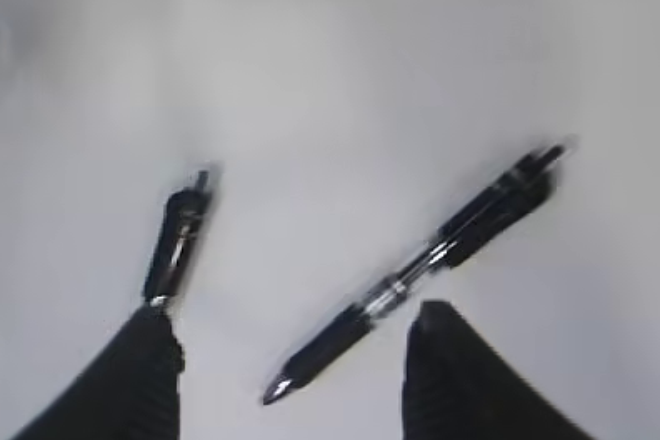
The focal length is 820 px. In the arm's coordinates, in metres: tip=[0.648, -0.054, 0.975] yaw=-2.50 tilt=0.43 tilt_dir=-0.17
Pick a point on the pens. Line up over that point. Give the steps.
Pens: at (175, 239)
Spot straight below the gripper: (430, 167)
Offset right in the image ≈ -0.097 m
Offset up in the image ≈ -0.029 m
Image right, in the arm's axes = (cos(yaw), sin(yaw)) = (cos(-2.50), sin(-2.50)) = (-0.801, -0.598)
Image up, in the arm's axes = (-sin(yaw), cos(yaw)) = (0.598, -0.801)
Move = offset right · image right + offset up · image up = -0.097 · (-0.801, -0.598) + (-0.029) · (0.598, -0.801) = (0.060, 0.081) m
New position = tip + move = (0.648, -0.054) + (0.060, 0.081) = (0.708, 0.027) m
Length of the move = √(0.060² + 0.081²) = 0.101 m
Lined up before the move (within 0.02 m)? 0.101 ≥ 0.02, so no
